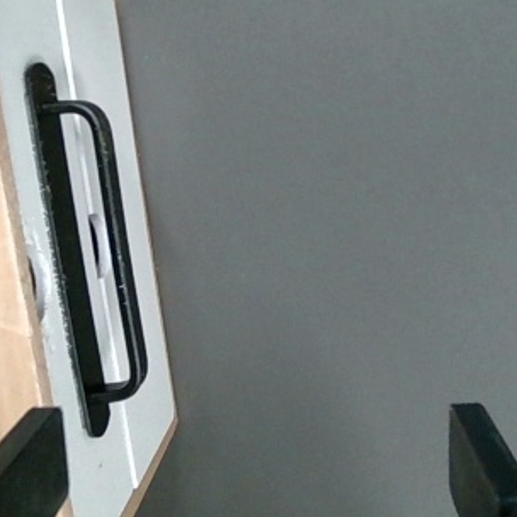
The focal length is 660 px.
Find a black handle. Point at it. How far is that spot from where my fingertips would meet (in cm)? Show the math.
Where the fingertips would meet: pixel (259, 448), depth ≈ 16.4 cm
Black handle: pixel (48, 107), depth ≈ 33.7 cm
Ahead = object depth − fingertip depth = 33.7 − 16.4 = 17.3 cm
Right of the fingertips ≈ -11.9 cm
Down from the fingertips ≈ -10.9 cm
Straight-line distance = √(ahead² + right² + down²) = √(17.3² + (-11.9)² + (-10.9)²) = 23.7 cm
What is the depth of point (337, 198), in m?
0.505
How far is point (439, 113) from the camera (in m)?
0.492
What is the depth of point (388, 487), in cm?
53.9
